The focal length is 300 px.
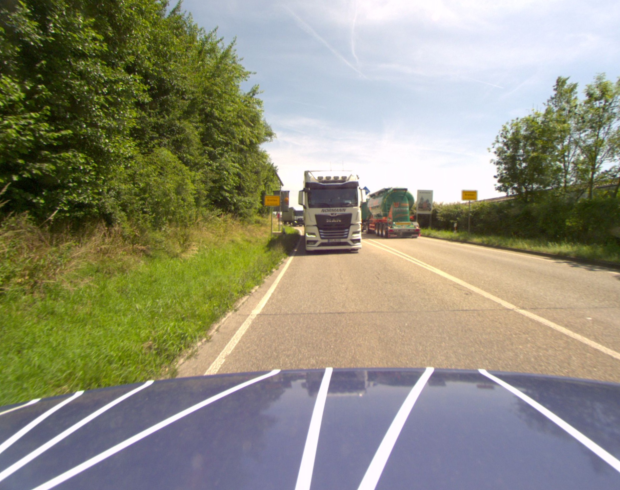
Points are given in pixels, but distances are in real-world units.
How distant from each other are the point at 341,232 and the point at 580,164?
1190 cm

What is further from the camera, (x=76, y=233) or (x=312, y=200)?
(x=312, y=200)

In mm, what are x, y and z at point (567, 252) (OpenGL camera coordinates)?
(9746, -278, -10678)

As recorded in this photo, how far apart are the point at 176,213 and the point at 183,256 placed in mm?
1527

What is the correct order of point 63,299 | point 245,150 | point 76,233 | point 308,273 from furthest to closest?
1. point 245,150
2. point 308,273
3. point 76,233
4. point 63,299

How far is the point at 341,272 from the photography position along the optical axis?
9268 mm

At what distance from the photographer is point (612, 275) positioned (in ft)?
24.6

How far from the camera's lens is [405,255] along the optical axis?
42.8ft

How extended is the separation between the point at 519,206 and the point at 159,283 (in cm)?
1931

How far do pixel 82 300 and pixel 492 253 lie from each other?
13885 mm

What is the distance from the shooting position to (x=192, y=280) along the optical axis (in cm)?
787

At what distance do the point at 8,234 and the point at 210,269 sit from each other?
450cm

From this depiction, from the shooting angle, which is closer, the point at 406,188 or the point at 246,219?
the point at 406,188

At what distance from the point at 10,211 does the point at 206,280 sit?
12.7 ft

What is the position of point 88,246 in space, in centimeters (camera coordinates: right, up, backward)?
(-493, 0, -706)

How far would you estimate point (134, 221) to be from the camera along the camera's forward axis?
8108mm

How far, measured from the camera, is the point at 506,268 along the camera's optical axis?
8964 mm

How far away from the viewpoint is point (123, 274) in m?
6.82

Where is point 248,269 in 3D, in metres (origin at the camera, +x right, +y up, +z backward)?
(-1.82, -0.72, -9.34)

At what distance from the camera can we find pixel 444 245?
16.8 metres

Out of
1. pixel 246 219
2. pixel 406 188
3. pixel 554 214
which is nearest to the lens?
pixel 554 214

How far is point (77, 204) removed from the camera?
610cm

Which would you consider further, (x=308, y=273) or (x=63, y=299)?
(x=308, y=273)
